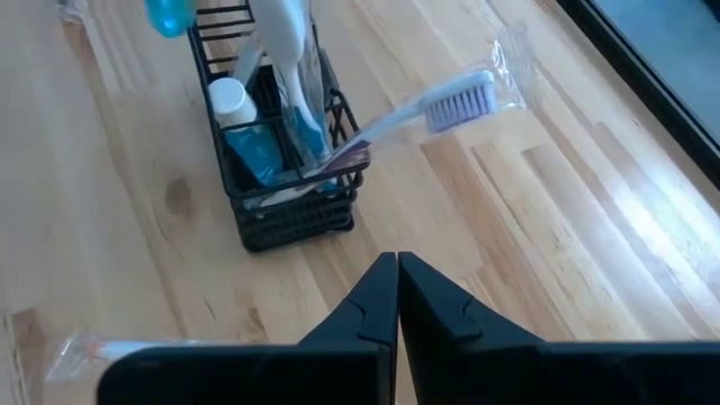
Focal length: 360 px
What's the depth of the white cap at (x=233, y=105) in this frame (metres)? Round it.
The camera is separated from the white cap at (x=233, y=105) by 0.19m.
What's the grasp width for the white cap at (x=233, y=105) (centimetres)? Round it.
The estimated width of the white cap at (x=233, y=105) is 2cm.
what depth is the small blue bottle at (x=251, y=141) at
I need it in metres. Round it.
The z-distance from the camera to the small blue bottle at (x=251, y=141) is 0.22m.
